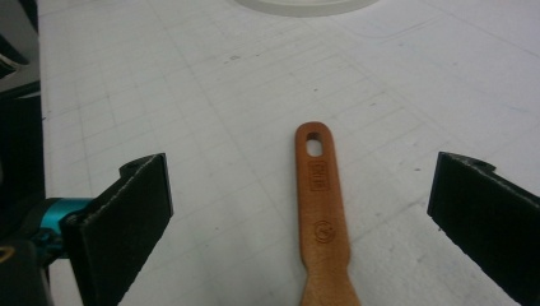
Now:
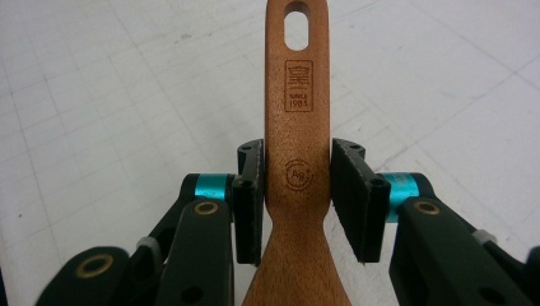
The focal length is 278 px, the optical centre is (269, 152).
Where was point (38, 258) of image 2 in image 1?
hidden
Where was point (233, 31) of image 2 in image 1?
[280, 52]
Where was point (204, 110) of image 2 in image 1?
[251, 123]
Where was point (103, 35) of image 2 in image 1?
[160, 58]
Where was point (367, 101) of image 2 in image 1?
[422, 115]
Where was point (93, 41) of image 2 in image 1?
[151, 63]
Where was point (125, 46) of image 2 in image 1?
[179, 67]
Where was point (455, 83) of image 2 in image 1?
[525, 97]
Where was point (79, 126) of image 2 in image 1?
[132, 137]
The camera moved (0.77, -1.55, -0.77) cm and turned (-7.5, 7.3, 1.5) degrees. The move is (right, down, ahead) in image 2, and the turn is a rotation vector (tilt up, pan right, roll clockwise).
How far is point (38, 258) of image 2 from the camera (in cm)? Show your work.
Match in image 1: hidden, so can't triangulate
Estimated depth ≈ 14.9 cm
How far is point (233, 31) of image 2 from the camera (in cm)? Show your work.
Match in image 1: (280, 52)
Lens distortion: small
With the camera's turn undone = (280, 52) rotated by (7.5, -7.3, -1.5) degrees = (241, 8)
Disparity in y = 8 - 31 = -23 px
Pixels from centre = 8 - 152 = -144 px
Depth = (focal length · move down - pixels from centre · move ahead) / disparity = (278 · (-1.55) - (-144) · (-0.77)) / (-23) = (-430.9 - 110.88) / (-23) = -541.78 / (-23) = 23.6 cm
